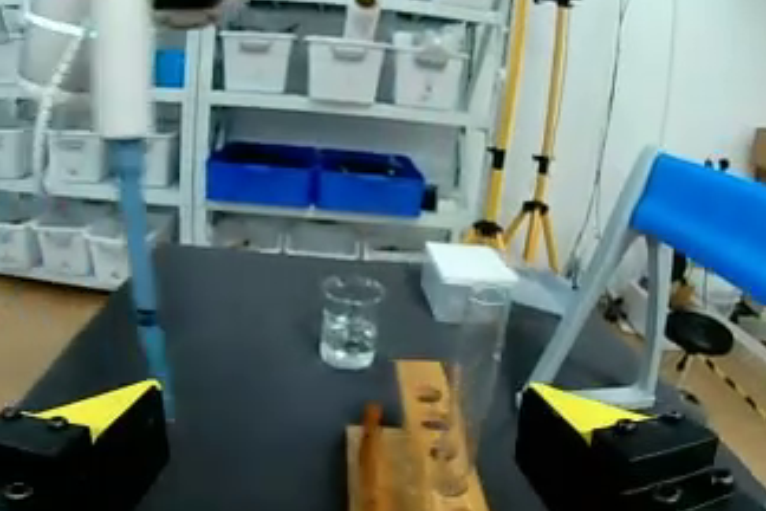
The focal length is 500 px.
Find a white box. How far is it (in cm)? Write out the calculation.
Pixel: (254, 53)
Edge pixels: (224, 60), (288, 63)
Size in pixels = sqrt((288 - 224)^2 + (63 - 60)^2) = 64 px
Actual size ≈ 24.8 cm
Distance from the camera = focal length * actual size / size in pixels = 500 * 24.8 / 64 = 193.8 cm
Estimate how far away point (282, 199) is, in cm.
190.2
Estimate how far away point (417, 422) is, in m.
0.31
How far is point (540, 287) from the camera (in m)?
0.71
